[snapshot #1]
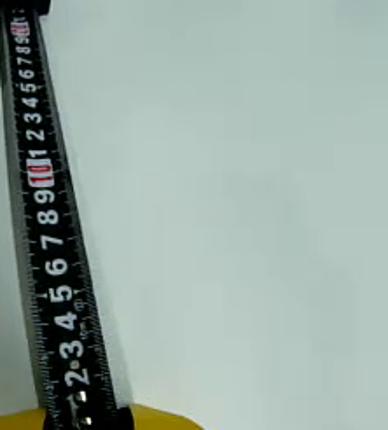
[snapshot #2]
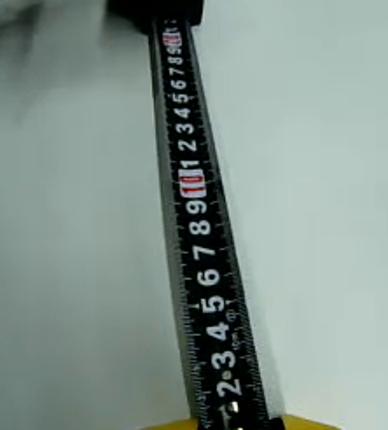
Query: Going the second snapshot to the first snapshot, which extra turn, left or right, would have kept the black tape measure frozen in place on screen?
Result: Left.
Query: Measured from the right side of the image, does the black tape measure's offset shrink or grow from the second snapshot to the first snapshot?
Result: Grow.
